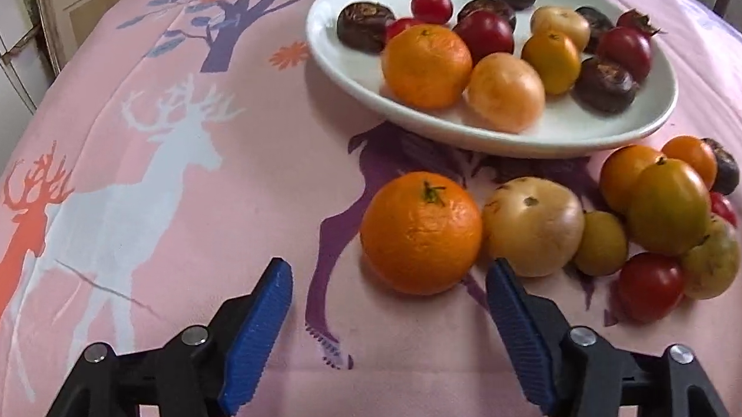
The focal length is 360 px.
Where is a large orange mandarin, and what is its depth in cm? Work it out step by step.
Pixel: (421, 226)
Endpoints: (379, 190), (464, 275)
Apparent size = √((464 - 379)² + (275 - 190)²) = 120 px
Real size ≈ 4.3 cm
Depth = focal length · real size / apparent size = 360 · 4.3 / 120 = 12.9 cm
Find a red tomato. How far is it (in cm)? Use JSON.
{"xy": [650, 284], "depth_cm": 10.7}
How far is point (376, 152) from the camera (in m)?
0.186
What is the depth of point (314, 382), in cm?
11.4
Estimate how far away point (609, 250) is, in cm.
12.1
